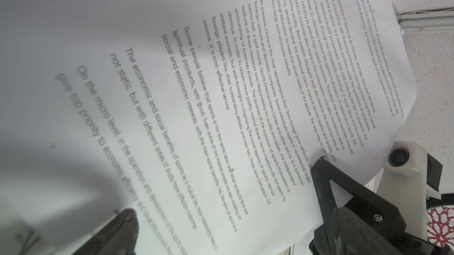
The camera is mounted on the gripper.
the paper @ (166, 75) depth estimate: 10.8 cm.
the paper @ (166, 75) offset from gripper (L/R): 3.6 cm left.
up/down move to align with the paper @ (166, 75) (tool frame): 5.1 cm up.
